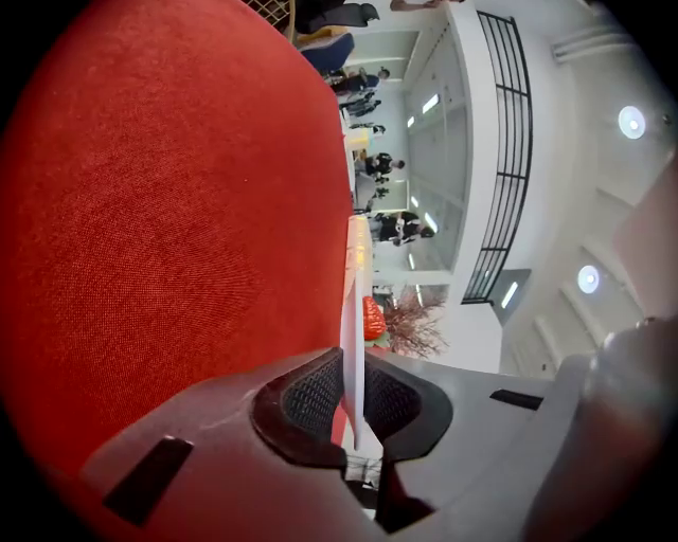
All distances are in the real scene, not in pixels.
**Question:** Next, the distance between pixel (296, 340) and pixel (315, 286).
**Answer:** 2.8 in.

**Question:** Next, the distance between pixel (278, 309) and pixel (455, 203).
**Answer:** 147.1 in.

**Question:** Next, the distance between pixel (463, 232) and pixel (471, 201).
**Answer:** 23.3 in.

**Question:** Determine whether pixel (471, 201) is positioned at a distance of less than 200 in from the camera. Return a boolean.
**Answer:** True

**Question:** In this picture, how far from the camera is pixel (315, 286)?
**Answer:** 7.8 in.

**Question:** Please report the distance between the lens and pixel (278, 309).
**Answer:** 4.9 in.

